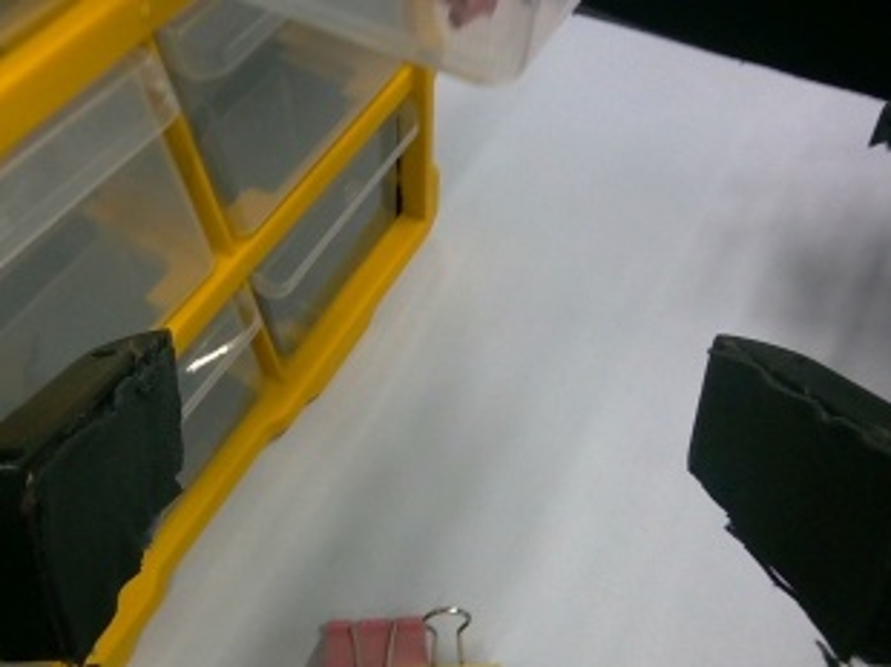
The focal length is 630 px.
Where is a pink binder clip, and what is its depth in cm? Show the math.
Position in the image: (372, 648)
Opposite edges: (326, 654), (426, 654)
Apparent size = 426 − 326 = 100 px
Actual size ≈ 4.0 cm
Distance = focal length × actual size / apparent size = 630 × 4.0 / 100 = 25.2 cm
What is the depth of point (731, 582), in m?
0.268
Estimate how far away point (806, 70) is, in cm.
116.6
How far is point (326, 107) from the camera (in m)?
0.228
